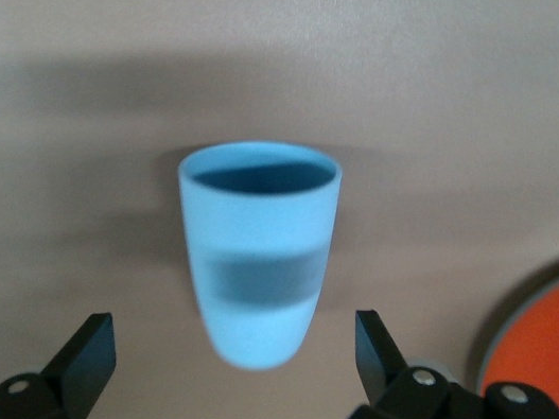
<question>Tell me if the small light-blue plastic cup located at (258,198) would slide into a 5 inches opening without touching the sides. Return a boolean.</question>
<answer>true</answer>
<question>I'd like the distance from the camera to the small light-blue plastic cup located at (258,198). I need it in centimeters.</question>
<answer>approximately 18.3 centimeters</answer>
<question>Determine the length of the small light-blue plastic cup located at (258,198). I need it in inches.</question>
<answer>approximately 5.0 inches</answer>
